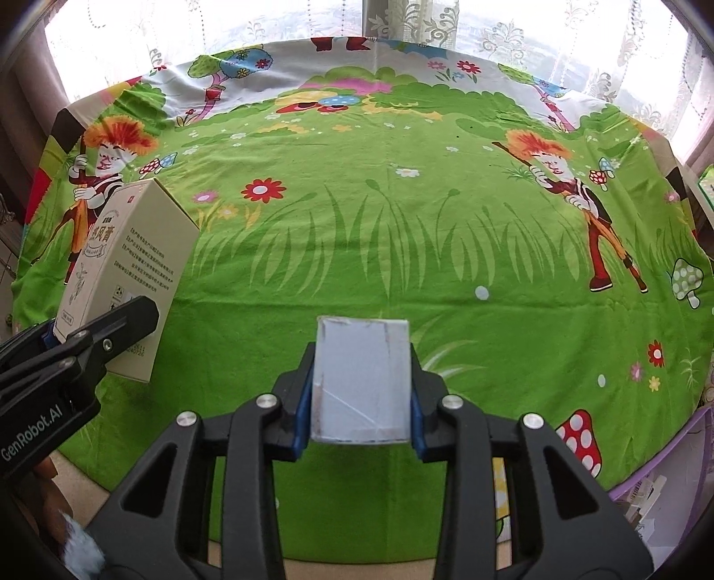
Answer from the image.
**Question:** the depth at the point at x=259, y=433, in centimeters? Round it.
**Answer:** Estimated at 6 cm.

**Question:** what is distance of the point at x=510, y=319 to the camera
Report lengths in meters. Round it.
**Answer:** Estimated at 0.16 m.

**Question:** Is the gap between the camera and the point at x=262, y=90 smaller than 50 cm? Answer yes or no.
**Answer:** yes

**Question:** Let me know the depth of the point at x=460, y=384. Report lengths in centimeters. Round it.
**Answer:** The depth is 14 cm.

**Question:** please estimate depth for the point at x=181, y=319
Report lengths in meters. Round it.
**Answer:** Roughly 0.15 m.

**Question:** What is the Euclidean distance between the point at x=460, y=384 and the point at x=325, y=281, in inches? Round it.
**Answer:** It's about 4 in.

